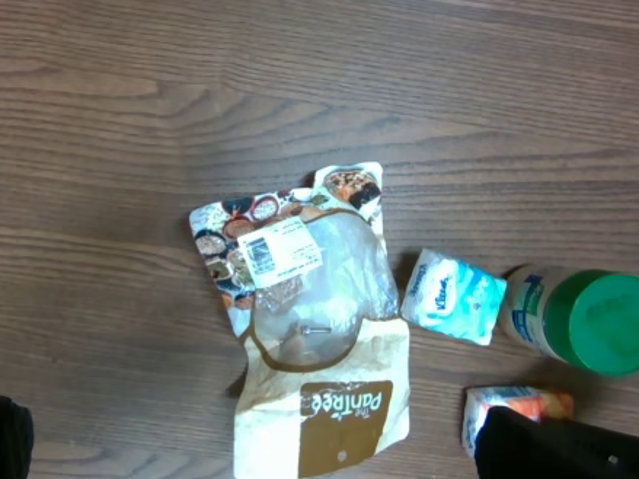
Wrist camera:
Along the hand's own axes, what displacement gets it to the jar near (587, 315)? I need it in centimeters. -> In the gripper's own frame, the offset from the fingertips to the jar near (587, 315) is 21.1 centimeters to the right, 8.8 centimeters down and 17.7 centimeters forward.
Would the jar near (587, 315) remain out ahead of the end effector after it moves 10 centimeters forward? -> yes
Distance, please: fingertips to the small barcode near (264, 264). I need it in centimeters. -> Looks like 22.2 centimeters.
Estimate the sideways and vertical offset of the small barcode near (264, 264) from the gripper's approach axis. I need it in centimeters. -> Move the gripper 0.9 centimeters to the right and 7.0 centimeters down.
